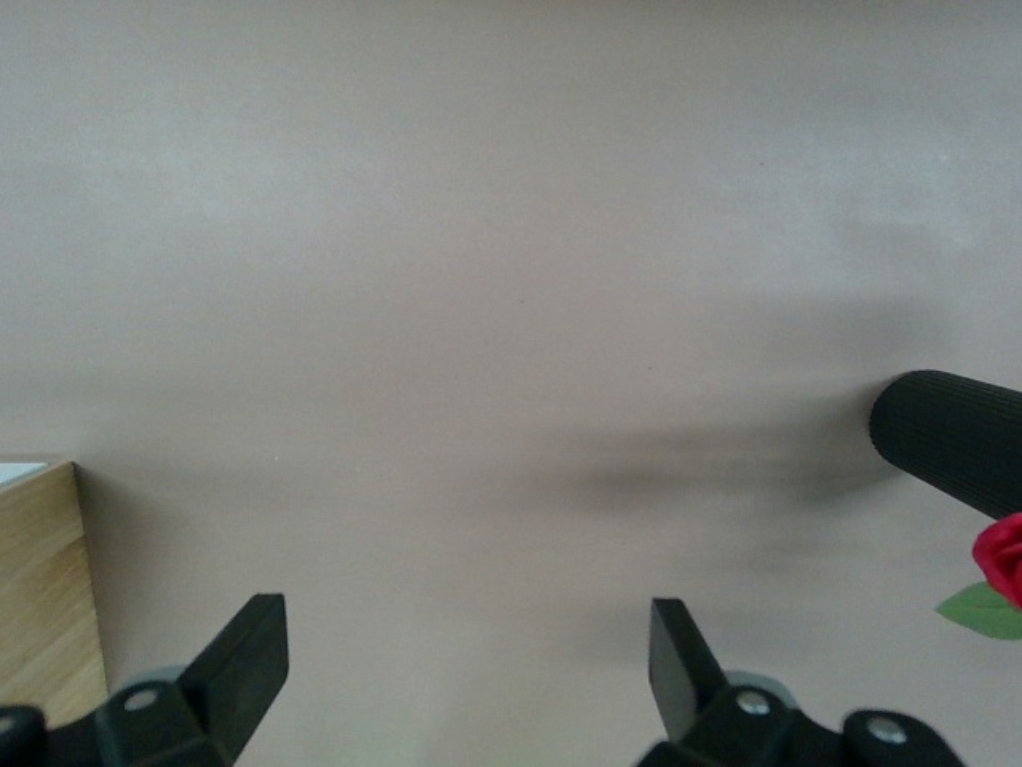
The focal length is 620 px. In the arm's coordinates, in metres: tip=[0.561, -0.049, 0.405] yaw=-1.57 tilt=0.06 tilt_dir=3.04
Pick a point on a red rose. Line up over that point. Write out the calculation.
Red rose: at (987, 555)
Where the gripper would land: (501, 375)
Gap right in the image ≈ 0.204 m
Gap up in the image ≈ -0.027 m
Image right, in the arm's axes = (cos(yaw), sin(yaw)) = (cos(-1.57), sin(-1.57)) = (0.001, -1.000)
Image up, in the arm's axes = (-sin(yaw), cos(yaw)) = (1.000, 0.001)
Move = gap right × image right + gap up × image up = 0.204 × (0.001, -1.000) + (-0.027) × (1.000, 0.001) = (-0.027, -0.204) m
Goal = tip + move = (0.561, -0.049) + (-0.027, -0.204) = (0.534, -0.253) m
Length of the move = √((-0.027)² + (-0.204)²) = 0.206 m
Lined up to begin with (within 0.02 m)? 0.206 ≥ 0.02, so no
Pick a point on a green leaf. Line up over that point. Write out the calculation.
Green leaf: at (978, 608)
Where the gripper would land: (501, 375)
Gap right in the image ≈ 0.318 m
Gap up in the image ≈ -0.132 m
Image right, in the arm's axes = (cos(yaw), sin(yaw)) = (cos(-1.57), sin(-1.57)) = (0.001, -1.000)
Image up, in the arm's axes = (-sin(yaw), cos(yaw)) = (1.000, 0.001)
Move = gap right × image right + gap up × image up = 0.318 × (0.001, -1.000) + (-0.132) × (1.000, 0.001) = (-0.132, -0.318) m
Goal = tip + move = (0.561, -0.049) + (-0.132, -0.318) = (0.429, -0.367) m
Length of the move = √((-0.132)² + (-0.318)²) = 0.344 m
Lined up to begin with (within 0.02 m)? 0.344 ≥ 0.02, so no
